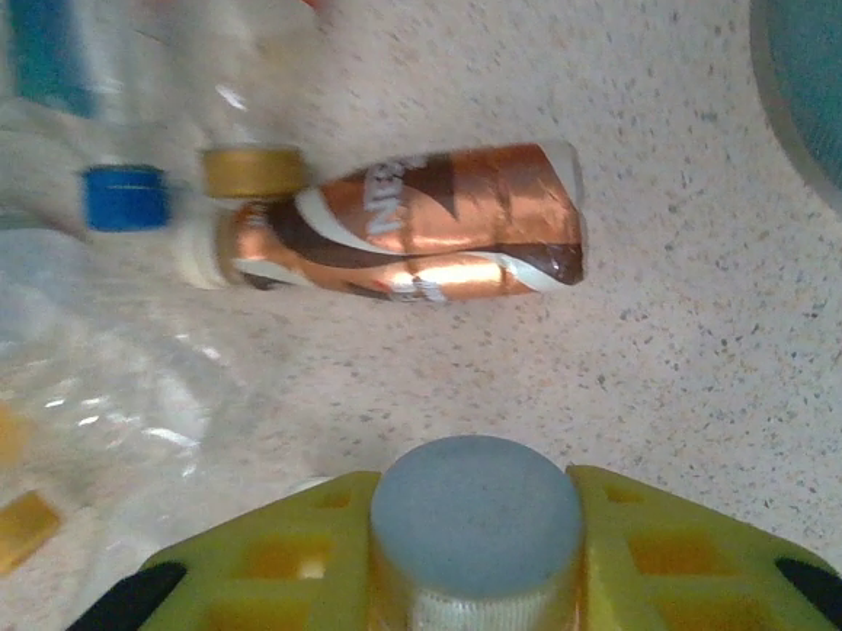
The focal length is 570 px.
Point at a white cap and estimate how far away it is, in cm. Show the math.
Position in the image: (195, 246)
Endpoints: (195, 213), (205, 288)
Span in the image = sqrt((205 - 195)**2 + (288 - 213)**2) = 76 px
Actual span ~ 3.1 cm
Distance from the camera = focal length * actual span / span in the image = 570 * 3.1 / 76 = 23.2 cm
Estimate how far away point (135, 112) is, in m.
0.217
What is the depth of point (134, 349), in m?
0.261
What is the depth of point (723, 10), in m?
0.251
